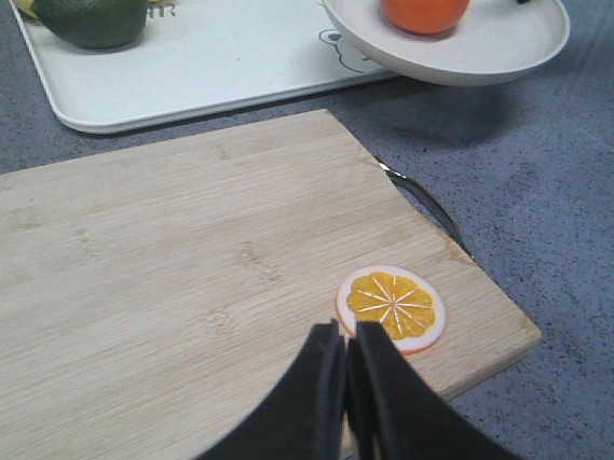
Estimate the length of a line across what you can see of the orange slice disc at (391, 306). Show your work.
Real span ~ 5.9 cm
Edge pixels: (340, 288), (444, 325)
Apparent span = sqrt((444 - 340)**2 + (325 - 288)**2) = 110 px
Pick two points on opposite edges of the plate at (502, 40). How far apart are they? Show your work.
Real span ~ 15.8 cm
Edge pixels: (351, 43), (564, 43)
Apparent span = 564 - 351 = 213 px
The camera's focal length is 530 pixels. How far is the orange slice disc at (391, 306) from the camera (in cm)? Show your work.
Distance = focal length * real span / apparent span = 530 * 5.9 / 110 = 28.4 cm
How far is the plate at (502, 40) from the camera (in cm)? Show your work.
Distance = focal length * real span / apparent span = 530 * 15.8 / 213 = 39.3 cm
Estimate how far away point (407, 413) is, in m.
0.081
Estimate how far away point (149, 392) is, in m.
0.236
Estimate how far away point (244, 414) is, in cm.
23.4
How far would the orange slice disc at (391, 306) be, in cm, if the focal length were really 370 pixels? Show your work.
Distance = focal length * real span / apparent span = 370 * 5.9 / 110 = 19.8 cm
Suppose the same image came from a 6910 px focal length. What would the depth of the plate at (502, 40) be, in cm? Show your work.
Distance = focal length * real span / apparent span = 6910 * 15.8 / 213 = 512.6 cm
